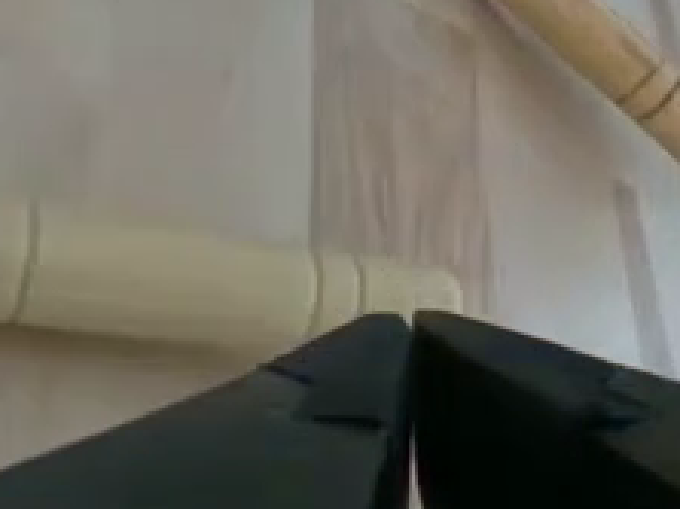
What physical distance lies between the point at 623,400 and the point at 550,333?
5.58 inches

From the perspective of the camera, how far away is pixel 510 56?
0.245 metres

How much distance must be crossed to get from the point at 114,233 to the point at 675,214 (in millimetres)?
168

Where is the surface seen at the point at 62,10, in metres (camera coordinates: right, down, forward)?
(-0.049, -0.043, 0.171)

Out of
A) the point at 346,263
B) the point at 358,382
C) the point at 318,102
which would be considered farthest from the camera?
the point at 318,102

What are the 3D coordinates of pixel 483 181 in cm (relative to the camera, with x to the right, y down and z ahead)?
(3.2, -1.6, 21.9)

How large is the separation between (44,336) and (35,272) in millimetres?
14

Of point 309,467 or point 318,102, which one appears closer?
point 309,467

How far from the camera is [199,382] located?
6.24 inches

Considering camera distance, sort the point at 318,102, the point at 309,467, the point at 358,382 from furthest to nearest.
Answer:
the point at 318,102
the point at 358,382
the point at 309,467

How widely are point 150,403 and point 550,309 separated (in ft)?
0.321

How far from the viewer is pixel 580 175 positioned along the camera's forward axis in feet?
0.795

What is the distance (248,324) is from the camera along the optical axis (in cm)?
15.4

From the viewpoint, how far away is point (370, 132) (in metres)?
0.205

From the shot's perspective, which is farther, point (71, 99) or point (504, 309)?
point (504, 309)

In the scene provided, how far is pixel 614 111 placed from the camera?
26.3 cm

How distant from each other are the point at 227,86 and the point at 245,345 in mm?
55

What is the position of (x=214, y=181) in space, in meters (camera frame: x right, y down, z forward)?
(-0.022, -0.013, 0.176)

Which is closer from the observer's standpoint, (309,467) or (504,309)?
(309,467)

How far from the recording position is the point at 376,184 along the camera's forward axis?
19.9 cm

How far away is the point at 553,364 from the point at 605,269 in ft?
0.509

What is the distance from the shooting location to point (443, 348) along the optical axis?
9.2 centimetres

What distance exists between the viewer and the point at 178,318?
0.147 meters
